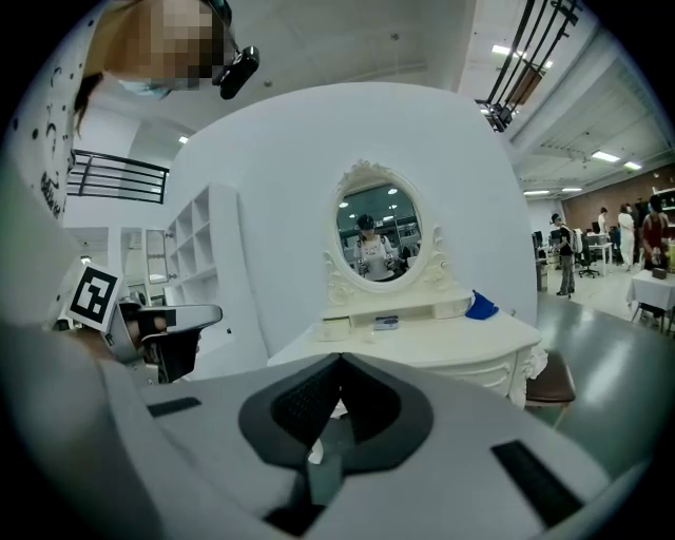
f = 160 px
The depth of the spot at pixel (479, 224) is 639 millimetres.
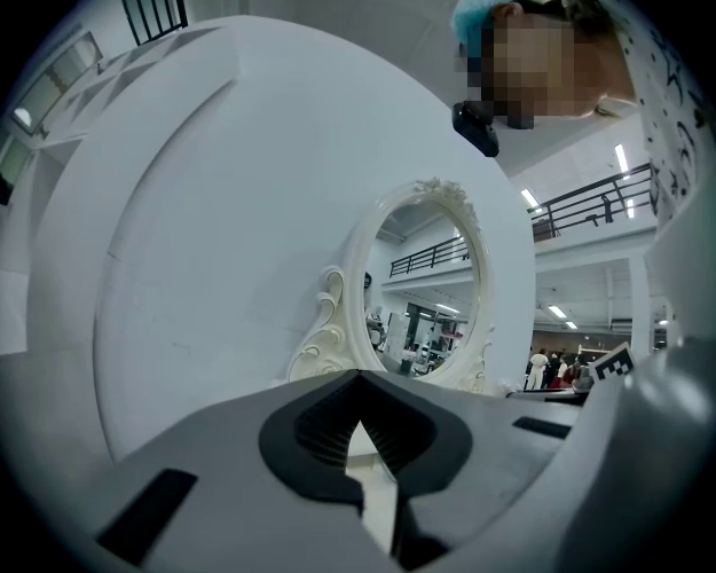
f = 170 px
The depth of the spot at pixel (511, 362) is 622 millimetres.
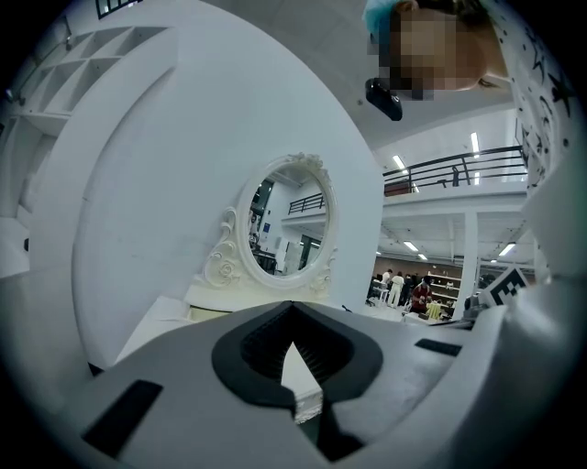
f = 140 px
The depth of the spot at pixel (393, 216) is 3001 millimetres.
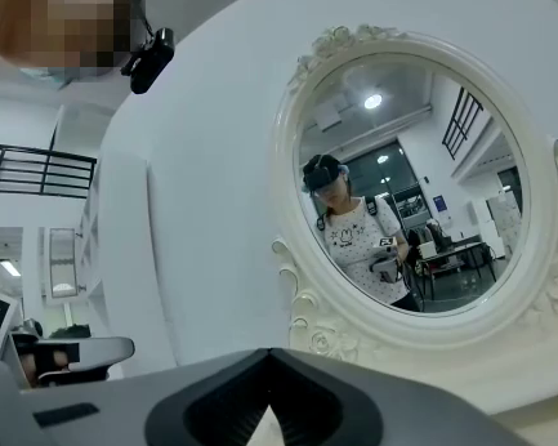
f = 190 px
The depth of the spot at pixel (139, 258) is 760 millimetres.
